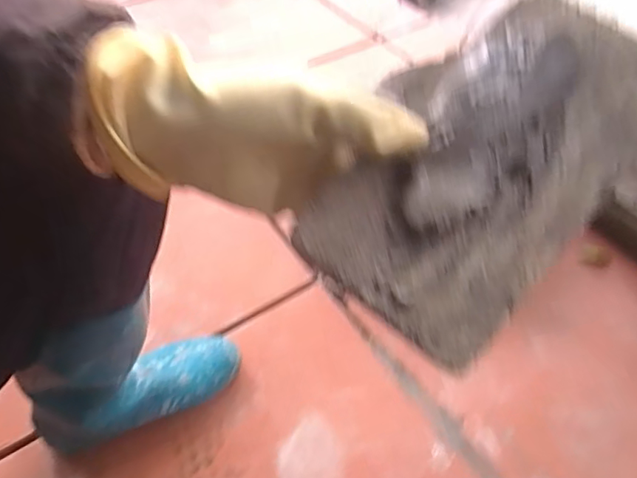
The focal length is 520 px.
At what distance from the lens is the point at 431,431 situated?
61.5 cm

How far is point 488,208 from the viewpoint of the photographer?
22.7cm

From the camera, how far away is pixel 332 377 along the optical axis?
2.172 ft

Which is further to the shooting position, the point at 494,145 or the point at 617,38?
the point at 617,38

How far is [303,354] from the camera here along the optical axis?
0.684 m

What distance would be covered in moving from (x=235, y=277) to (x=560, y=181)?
0.602m

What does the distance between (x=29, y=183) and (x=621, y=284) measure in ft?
2.449

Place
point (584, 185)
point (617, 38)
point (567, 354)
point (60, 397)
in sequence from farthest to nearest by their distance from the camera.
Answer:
point (567, 354) → point (60, 397) → point (617, 38) → point (584, 185)

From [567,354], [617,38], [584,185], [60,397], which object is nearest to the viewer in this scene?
[584,185]

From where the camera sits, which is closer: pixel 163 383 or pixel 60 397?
pixel 60 397

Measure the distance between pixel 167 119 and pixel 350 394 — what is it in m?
0.485

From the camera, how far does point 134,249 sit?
376mm

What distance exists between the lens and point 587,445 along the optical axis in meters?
0.591

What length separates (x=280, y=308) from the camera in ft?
2.432

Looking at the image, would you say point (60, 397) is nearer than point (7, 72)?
No

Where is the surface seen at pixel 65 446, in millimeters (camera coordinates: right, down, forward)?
(-287, 235, 600)

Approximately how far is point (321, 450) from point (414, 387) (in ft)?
0.449

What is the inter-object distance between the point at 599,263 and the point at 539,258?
2.061 ft

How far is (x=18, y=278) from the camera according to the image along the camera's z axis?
0.367 metres

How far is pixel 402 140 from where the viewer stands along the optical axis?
243mm

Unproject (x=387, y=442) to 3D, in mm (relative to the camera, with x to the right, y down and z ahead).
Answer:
(81, 238, 612)

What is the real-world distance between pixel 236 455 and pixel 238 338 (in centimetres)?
15.3

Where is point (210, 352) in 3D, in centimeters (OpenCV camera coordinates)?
(-13.4, 14.1, 65.5)
